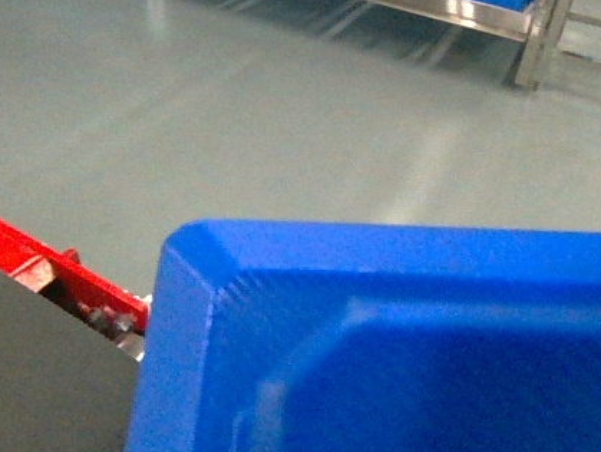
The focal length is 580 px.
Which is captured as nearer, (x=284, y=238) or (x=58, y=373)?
(x=284, y=238)

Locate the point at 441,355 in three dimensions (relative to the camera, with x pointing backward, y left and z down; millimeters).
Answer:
(-66, -16, 15)

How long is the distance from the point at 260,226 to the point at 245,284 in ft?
0.05

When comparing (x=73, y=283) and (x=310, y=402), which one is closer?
(x=310, y=402)

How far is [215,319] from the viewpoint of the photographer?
0.260 ft

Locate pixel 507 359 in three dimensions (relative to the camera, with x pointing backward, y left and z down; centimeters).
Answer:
(-6.6, -2.4, 1.5)

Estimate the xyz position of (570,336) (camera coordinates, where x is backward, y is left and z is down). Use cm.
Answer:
(-6.6, -3.1, 1.3)

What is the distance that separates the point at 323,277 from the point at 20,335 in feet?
1.30

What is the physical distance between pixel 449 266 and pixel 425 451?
0.03 meters

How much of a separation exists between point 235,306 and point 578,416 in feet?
0.15

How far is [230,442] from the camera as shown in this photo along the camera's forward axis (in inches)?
2.75

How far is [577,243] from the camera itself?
0.297ft

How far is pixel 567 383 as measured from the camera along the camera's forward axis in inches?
2.58

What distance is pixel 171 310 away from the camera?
0.287ft

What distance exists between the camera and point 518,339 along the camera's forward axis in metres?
0.07

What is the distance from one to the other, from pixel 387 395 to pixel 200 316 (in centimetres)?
2.9

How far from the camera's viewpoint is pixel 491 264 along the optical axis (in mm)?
84

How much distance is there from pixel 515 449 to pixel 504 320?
0.049 feet

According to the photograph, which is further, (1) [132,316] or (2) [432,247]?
(1) [132,316]

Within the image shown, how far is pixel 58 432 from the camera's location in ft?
1.22

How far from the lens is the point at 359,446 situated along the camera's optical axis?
6.4 cm

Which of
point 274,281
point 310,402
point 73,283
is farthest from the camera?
point 73,283

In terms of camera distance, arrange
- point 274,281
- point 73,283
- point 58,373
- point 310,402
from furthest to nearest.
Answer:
point 73,283 > point 58,373 > point 274,281 > point 310,402
